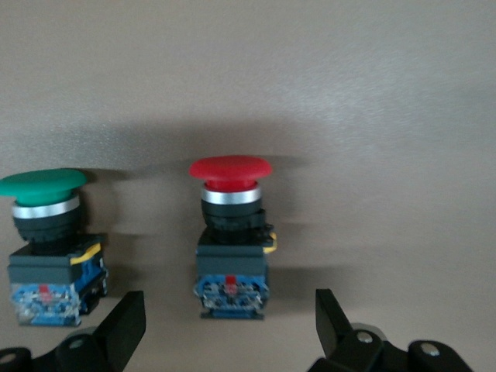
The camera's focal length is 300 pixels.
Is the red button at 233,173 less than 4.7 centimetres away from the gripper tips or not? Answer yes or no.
no
